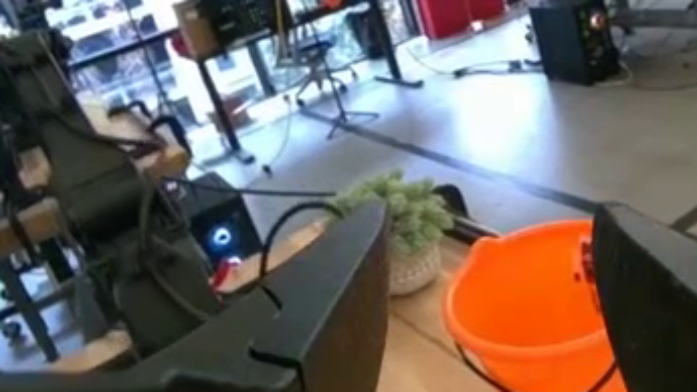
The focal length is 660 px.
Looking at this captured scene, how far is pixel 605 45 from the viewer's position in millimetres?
3690

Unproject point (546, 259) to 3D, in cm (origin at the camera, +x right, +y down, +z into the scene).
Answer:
(17.2, 5.5, 56.0)

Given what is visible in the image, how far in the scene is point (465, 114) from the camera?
399.7cm

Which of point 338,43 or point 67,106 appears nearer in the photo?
point 67,106

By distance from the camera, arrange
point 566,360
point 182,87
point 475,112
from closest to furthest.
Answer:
point 566,360 < point 475,112 < point 182,87

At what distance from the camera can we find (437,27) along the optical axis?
17.527ft

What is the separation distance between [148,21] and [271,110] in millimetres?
1047

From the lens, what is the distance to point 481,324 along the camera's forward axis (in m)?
0.529

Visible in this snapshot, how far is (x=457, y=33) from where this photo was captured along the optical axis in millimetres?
5412

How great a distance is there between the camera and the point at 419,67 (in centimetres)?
528.5

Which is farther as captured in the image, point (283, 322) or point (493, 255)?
point (493, 255)

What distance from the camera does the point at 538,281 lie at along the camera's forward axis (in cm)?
56.3

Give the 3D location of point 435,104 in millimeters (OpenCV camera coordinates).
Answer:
(595, -625, 4418)

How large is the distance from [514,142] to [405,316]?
9.009 feet

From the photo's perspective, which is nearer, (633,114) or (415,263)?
(415,263)

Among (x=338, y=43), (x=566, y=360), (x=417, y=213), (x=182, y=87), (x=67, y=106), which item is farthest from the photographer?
(x=338, y=43)

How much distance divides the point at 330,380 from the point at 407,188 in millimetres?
697

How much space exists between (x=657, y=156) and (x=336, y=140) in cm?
223.8

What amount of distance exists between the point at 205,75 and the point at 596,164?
8.808ft

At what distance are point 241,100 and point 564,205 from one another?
2860 mm

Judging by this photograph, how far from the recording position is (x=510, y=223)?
8.600ft

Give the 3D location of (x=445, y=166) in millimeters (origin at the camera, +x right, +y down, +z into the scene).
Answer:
(506, -152, 3380)

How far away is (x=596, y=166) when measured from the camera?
2.797 meters
